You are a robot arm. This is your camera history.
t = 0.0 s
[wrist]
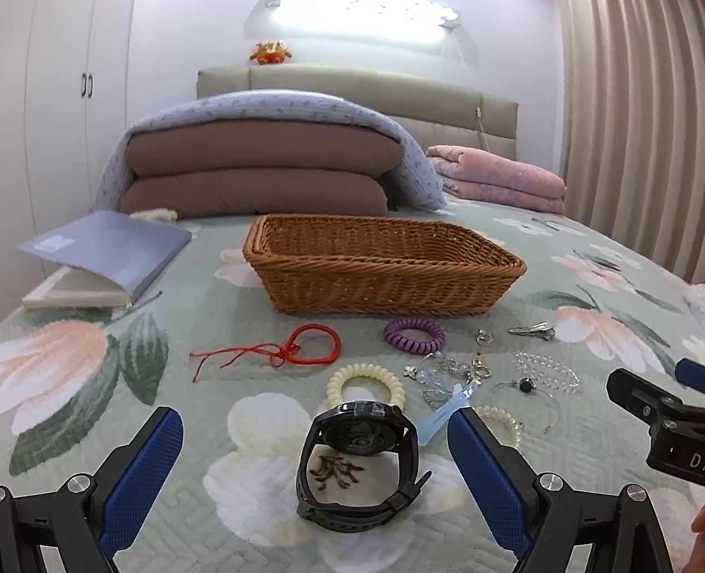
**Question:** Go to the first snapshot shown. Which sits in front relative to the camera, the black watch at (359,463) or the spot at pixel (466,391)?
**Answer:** The black watch at (359,463) is nearer.

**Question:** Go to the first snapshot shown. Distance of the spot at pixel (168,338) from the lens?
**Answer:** Its depth is about 10.5 inches.

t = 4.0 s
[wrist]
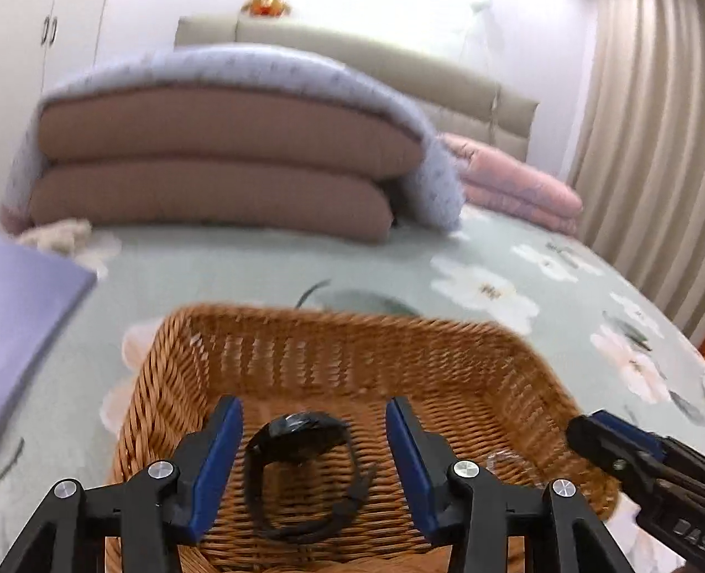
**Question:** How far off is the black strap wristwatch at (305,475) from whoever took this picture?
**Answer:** It's roughly 7.0 inches from the lens.

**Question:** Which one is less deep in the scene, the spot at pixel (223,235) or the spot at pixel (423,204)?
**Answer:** Looks like the spot at pixel (223,235).

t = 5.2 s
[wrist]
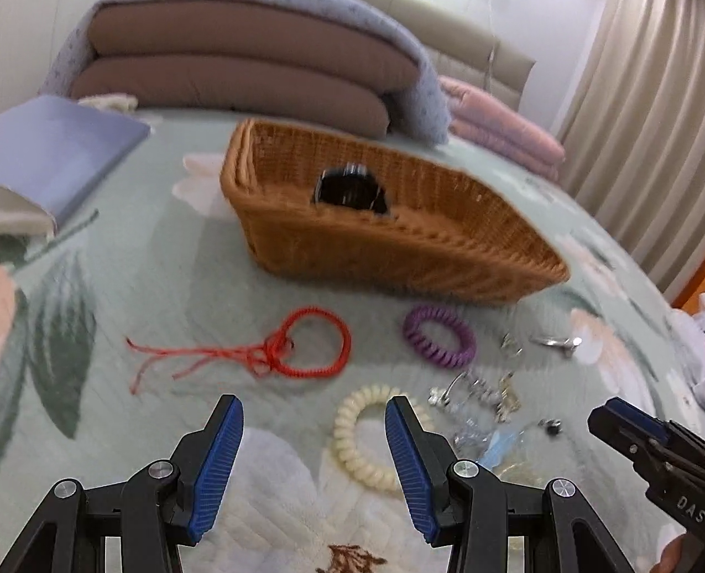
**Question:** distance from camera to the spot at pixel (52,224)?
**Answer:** The camera is 7.0 inches from the spot at pixel (52,224).

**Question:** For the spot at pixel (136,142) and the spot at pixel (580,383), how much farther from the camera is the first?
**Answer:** Approximately 2.9 inches.

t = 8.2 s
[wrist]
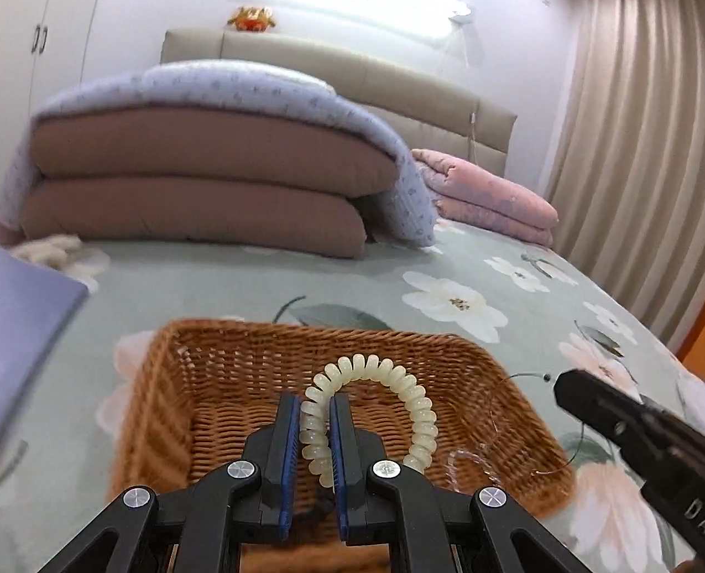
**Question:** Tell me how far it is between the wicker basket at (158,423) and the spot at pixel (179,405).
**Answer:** approx 1.6 inches

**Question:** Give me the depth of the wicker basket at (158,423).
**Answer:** Estimated at 6.5 inches.

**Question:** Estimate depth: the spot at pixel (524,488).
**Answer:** 8.1 inches.

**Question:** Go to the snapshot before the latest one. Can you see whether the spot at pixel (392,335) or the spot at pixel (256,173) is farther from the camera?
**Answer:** I'd go with the spot at pixel (256,173).

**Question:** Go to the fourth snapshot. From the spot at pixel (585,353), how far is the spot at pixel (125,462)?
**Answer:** About 26.9 inches.

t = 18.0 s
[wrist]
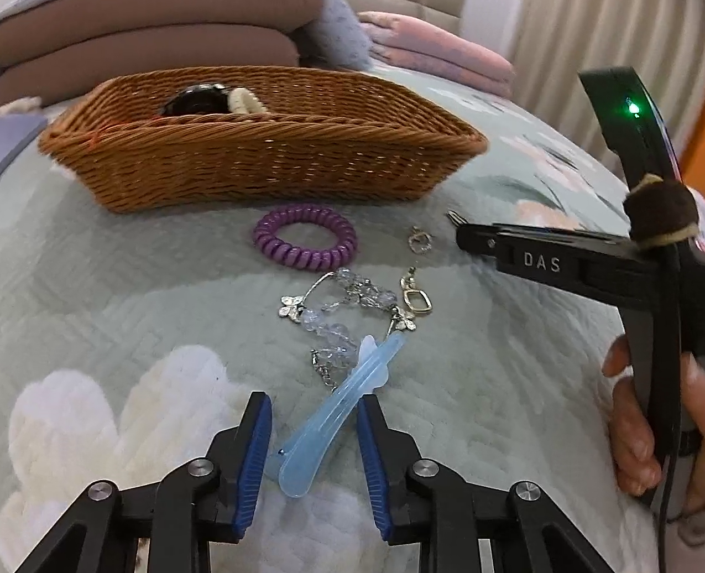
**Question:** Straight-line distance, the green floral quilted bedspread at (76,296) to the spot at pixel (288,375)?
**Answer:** approx 4.5 inches

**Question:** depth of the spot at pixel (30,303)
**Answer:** The camera is 4.5 inches from the spot at pixel (30,303).

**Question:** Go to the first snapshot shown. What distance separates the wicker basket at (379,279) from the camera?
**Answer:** It's 12.0 inches away.

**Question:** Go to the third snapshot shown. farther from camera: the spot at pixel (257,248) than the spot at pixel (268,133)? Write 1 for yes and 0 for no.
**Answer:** 0

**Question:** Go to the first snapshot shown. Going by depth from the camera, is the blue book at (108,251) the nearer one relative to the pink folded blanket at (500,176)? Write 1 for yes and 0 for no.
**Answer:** 1

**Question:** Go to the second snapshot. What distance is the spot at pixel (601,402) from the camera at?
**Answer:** 12.7 inches, roughly.

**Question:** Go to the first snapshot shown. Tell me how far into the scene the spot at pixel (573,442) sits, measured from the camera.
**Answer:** About 7.5 inches.

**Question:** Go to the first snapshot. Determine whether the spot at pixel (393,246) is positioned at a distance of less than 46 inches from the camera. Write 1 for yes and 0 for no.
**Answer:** 1

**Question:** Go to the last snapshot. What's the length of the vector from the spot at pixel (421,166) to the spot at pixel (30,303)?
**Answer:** The distance is about 9.6 inches.

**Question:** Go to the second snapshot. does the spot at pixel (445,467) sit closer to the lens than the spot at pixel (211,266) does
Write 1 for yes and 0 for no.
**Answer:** 1

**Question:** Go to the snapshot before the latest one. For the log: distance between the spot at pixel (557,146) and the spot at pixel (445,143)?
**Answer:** About 38.1 inches apart.

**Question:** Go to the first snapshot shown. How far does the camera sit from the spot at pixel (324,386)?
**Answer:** Depth: 9.3 inches.

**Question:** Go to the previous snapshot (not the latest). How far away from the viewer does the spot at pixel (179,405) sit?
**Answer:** Estimated at 8.1 inches.

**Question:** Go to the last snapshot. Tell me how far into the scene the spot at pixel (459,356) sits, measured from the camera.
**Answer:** Roughly 6.1 inches.

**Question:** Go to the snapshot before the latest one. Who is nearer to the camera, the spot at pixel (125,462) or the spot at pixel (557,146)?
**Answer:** I'd say the spot at pixel (125,462).

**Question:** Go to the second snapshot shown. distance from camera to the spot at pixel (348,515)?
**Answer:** The depth is 5.5 inches.

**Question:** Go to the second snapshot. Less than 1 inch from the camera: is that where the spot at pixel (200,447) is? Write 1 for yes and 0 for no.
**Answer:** 0

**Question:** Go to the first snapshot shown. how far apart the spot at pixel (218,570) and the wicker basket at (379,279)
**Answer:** About 10.0 inches, straight-line.

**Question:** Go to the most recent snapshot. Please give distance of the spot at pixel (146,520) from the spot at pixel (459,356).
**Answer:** Somewhere around 5.6 inches.

